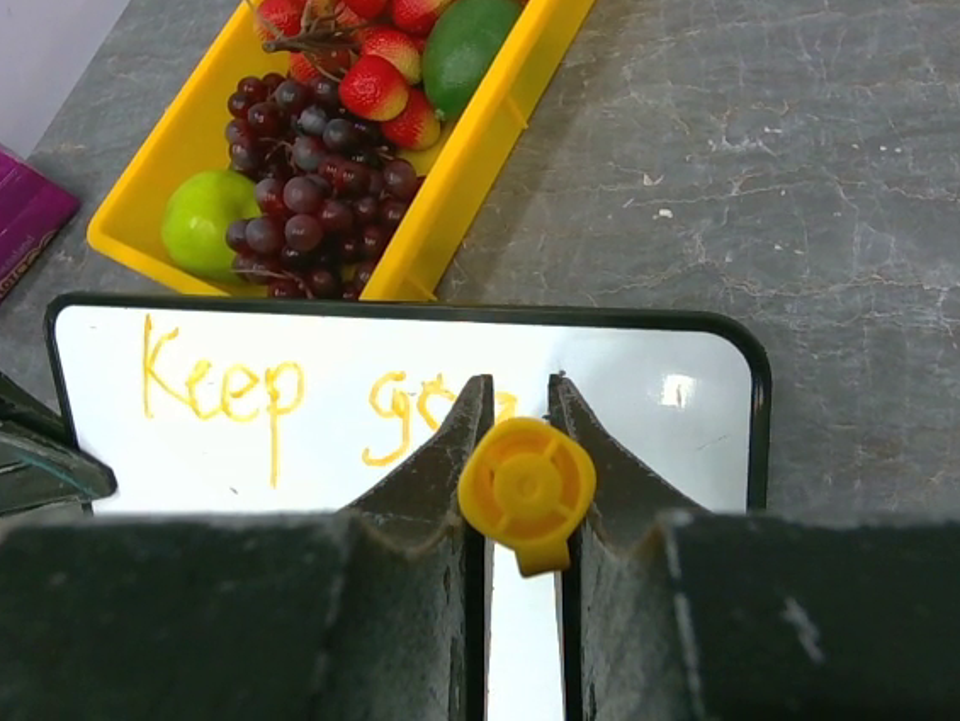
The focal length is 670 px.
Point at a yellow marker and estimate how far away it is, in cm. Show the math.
Position in the image: (529, 475)
Edges: (490, 538), (578, 446)
Span in the image = sqrt((578 - 490)^2 + (538 - 446)^2) = 127 px
Physical span: about 1.6 cm
Distance = focal length * physical span / span in the image = 670 * 1.6 / 127 = 8.4 cm
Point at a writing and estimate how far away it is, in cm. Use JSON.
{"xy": [276, 385], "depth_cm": 25.3}
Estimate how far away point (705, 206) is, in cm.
36.9
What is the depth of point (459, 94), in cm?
40.0
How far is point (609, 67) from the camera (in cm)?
42.9
